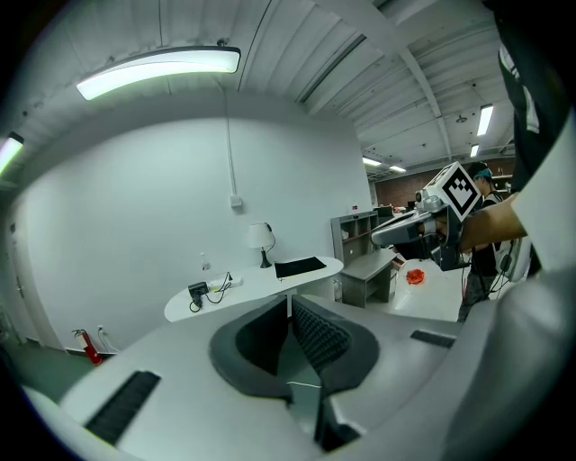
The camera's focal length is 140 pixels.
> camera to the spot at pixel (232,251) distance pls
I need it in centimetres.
The depth is 107cm.
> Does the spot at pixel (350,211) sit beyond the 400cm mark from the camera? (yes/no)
No.
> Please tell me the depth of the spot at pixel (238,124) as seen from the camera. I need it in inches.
About 41in from the camera.
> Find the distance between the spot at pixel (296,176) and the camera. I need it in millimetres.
Estimated at 1314mm.
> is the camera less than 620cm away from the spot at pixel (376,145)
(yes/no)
Yes.
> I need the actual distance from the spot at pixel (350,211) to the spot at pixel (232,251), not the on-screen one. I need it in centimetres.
Best guess: 145cm.
